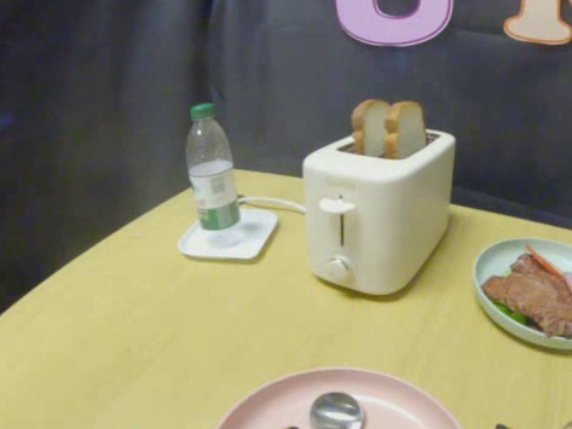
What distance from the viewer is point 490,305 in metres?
0.354

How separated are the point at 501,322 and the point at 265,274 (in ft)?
0.986

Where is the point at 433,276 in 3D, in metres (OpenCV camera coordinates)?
(0.183, 0.087, 0.463)

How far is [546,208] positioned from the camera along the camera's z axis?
60.7cm

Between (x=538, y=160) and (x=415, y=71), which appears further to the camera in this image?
(x=415, y=71)

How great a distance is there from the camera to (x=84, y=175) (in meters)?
0.909

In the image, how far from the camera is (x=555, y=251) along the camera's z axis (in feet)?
1.434

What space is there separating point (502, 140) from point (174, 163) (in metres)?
0.802

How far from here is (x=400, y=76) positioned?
69.2cm

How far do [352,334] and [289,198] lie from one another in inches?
15.39

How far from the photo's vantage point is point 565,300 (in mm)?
317

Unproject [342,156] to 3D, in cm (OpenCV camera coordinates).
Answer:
(5.9, -7.3, 43.0)

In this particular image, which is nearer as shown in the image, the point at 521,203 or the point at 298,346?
the point at 298,346

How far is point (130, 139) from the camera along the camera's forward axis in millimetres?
960

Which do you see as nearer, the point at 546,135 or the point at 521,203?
the point at 546,135

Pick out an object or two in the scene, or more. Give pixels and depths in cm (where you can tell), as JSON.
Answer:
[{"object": "water bottle", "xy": [213, 170]}, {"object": "white toaster", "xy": [375, 213], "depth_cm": 38.8}]

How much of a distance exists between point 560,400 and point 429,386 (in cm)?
12.7

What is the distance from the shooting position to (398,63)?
68.3 cm
